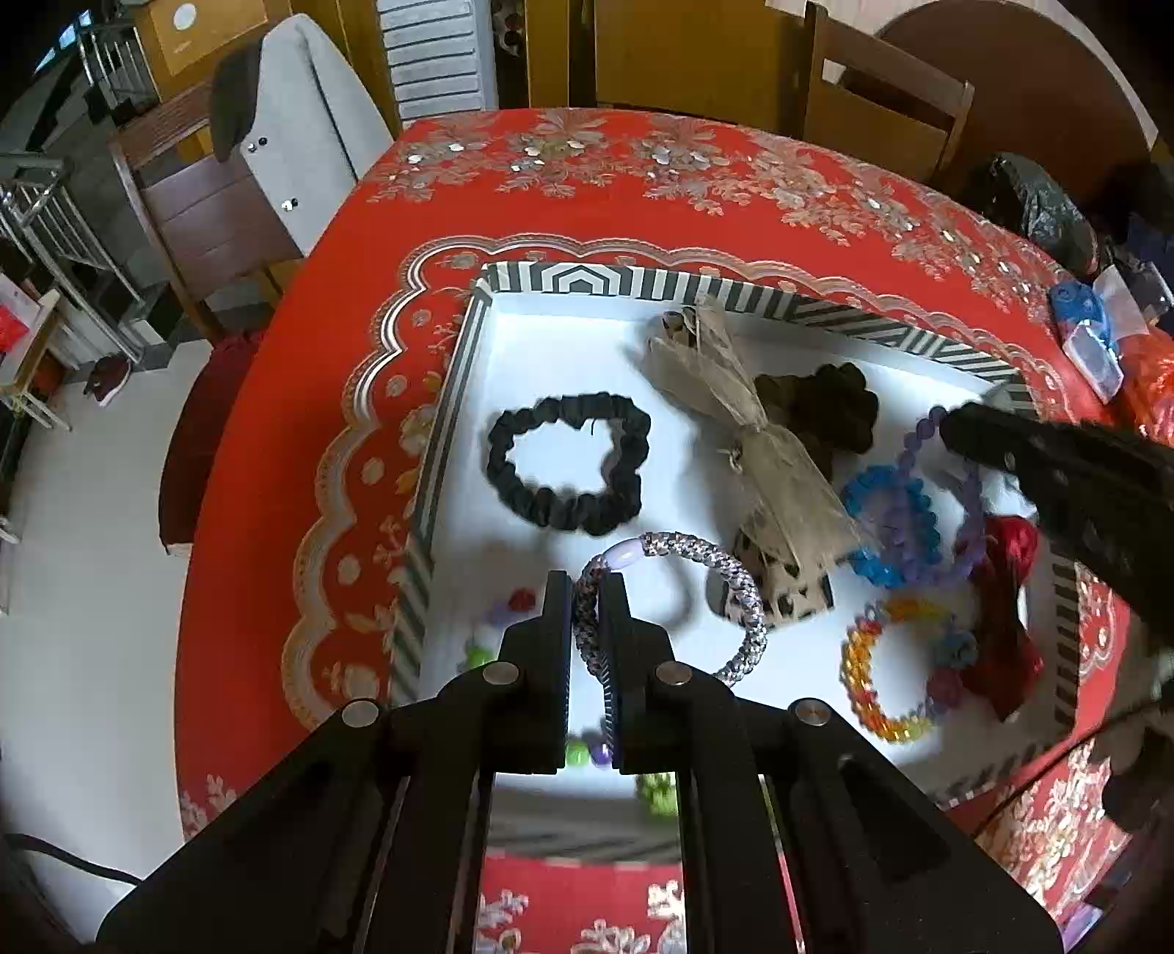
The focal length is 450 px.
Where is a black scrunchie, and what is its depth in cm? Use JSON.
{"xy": [588, 511], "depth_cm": 17.1}
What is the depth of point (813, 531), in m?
0.138
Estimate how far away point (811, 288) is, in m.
0.239
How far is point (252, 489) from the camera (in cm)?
18.2
